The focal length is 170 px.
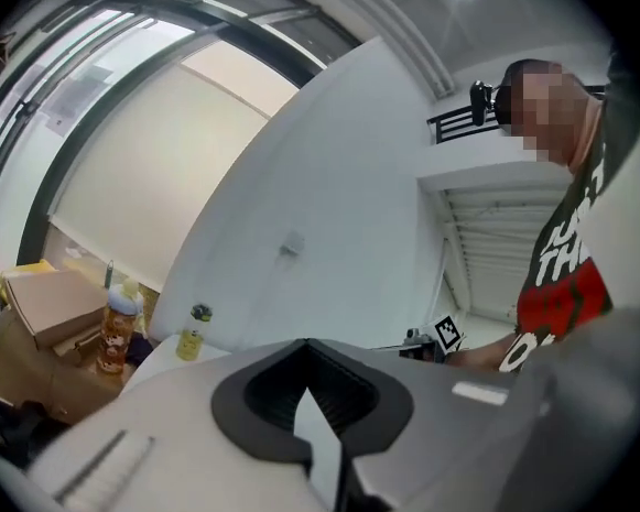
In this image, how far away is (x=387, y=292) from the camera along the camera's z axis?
1167mm

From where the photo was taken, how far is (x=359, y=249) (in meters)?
0.957

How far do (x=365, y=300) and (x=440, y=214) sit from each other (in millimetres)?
1515

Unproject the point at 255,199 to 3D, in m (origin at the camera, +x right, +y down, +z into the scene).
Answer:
(-0.251, -0.221, 0.603)

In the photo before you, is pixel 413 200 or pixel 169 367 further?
pixel 413 200

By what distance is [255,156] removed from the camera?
0.573m

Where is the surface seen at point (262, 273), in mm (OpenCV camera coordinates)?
(-230, 71, 641)

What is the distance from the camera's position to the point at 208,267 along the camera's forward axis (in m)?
0.520

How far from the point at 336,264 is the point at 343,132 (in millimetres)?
764

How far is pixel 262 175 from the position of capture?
613 millimetres

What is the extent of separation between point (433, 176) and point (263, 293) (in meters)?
1.638

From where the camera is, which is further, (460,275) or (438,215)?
(460,275)

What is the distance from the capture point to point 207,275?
518 millimetres

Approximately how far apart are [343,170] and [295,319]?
0.815 m

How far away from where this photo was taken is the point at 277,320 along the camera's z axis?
2.254 ft

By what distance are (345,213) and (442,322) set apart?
2.322ft

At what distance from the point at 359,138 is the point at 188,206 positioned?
1.030 m

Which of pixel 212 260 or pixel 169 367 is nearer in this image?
pixel 169 367

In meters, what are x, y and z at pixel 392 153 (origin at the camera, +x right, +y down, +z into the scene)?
(0.570, -0.795, 1.131)

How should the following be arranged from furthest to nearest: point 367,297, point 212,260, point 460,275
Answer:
1. point 460,275
2. point 367,297
3. point 212,260

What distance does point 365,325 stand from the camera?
3.428ft

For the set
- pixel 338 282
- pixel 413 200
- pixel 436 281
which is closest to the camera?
pixel 338 282

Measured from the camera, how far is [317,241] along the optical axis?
30.96 inches
